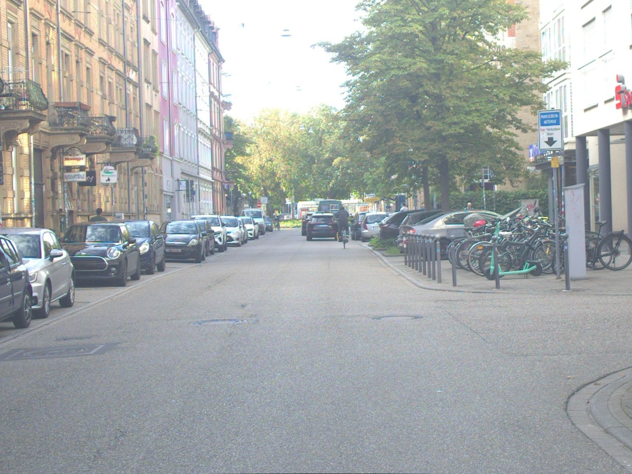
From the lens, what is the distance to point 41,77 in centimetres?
4253

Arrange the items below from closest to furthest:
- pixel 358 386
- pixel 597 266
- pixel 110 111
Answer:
pixel 358 386, pixel 597 266, pixel 110 111

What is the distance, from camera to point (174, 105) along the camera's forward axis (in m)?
79.1

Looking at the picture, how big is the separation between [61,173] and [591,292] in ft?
86.5

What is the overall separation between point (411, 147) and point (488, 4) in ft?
17.8

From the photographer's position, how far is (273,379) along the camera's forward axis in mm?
12290

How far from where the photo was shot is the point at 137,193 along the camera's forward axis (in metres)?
63.5

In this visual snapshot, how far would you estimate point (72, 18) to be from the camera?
47.8 meters

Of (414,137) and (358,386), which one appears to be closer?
(358,386)

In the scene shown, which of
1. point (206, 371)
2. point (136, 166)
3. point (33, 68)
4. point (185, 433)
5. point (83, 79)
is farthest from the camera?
point (136, 166)

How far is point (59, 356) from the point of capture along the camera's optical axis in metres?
15.6

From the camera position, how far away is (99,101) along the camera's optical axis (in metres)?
53.3

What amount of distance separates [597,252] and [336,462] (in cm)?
1722

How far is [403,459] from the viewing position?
8405 mm

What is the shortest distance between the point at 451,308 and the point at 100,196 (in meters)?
34.1

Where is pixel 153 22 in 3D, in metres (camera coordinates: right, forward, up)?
(-8.35, 69.31, 10.92)

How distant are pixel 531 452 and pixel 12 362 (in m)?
8.28

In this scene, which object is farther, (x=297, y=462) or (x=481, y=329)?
(x=481, y=329)

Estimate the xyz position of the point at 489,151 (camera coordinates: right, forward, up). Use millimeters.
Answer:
(5723, 44630, 2793)

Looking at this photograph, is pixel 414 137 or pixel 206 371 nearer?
pixel 206 371

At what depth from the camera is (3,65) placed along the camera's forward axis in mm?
33043

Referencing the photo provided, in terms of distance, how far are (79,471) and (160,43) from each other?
6471 centimetres

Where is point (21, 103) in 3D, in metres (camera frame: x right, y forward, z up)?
(-8.63, 39.67, 3.90)
